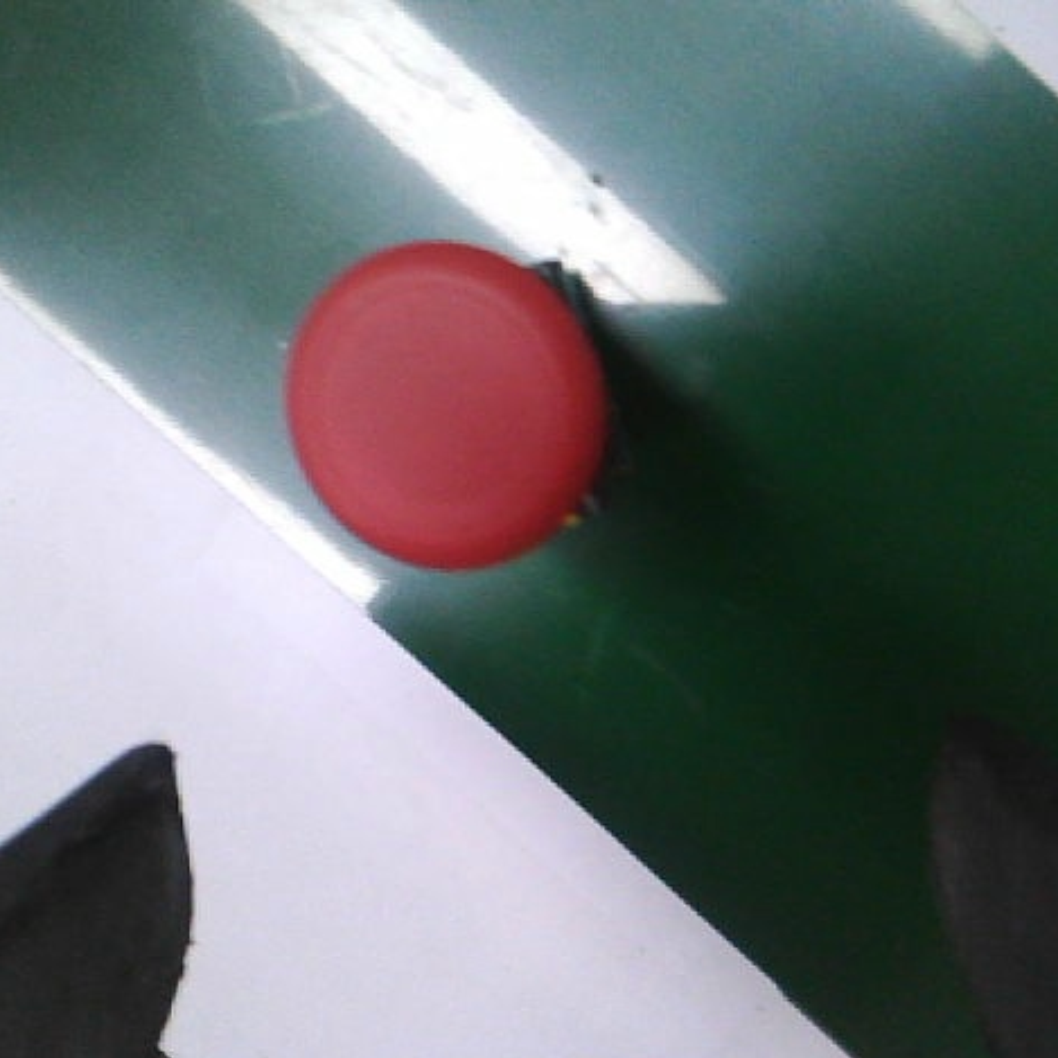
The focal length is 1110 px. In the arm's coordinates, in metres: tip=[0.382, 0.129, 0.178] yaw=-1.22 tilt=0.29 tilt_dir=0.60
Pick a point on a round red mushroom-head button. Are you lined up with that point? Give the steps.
Round red mushroom-head button: at (445, 382)
Where the gripper would land: (609, 647)
Offset right in the image: about -0.016 m
Offset up in the image: about 0.047 m
Image right, in the arm's axes = (cos(yaw), sin(yaw)) = (cos(-1.22), sin(-1.22)) = (0.344, -0.939)
Image up, in the arm's axes = (-sin(yaw), cos(yaw)) = (0.939, 0.344)
Move = offset right * image right + offset up * image up = -0.016 * (0.344, -0.939) + 0.047 * (0.939, 0.344) = (0.039, 0.031) m
New position = tip + move = (0.382, 0.129) + (0.039, 0.031) = (0.421, 0.160) m
Length of the move = sqrt(0.039^2 + 0.031^2) = 0.050 m
Lined up (within 0.02 m)? 0.050 >= 0.02, so no
